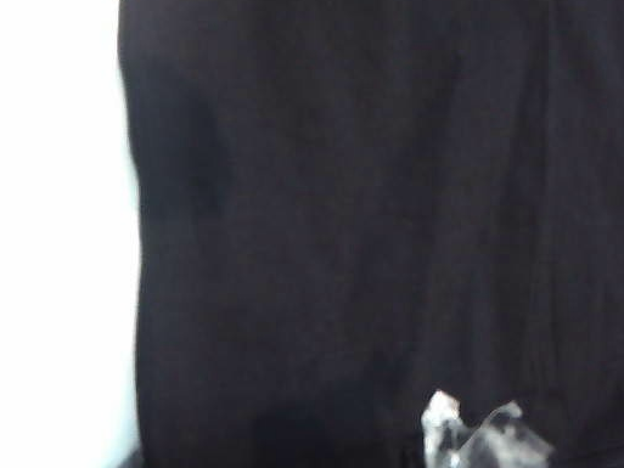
Q1. Guess how far the spot at column 114, row 240 is from the lens. No need to be exact.
A1. Estimated at 93 mm.

Q2. Guess how far the spot at column 83, row 178 is from the lens. No need to be exact.
A2. Estimated at 90 mm.

Q3. Guess how far the spot at column 99, row 119 is from the lens. No need to be exact.
A3. Estimated at 90 mm.

Q4. Guess how far the spot at column 77, row 277 is from the lens. No need to be exact.
A4. Estimated at 90 mm.

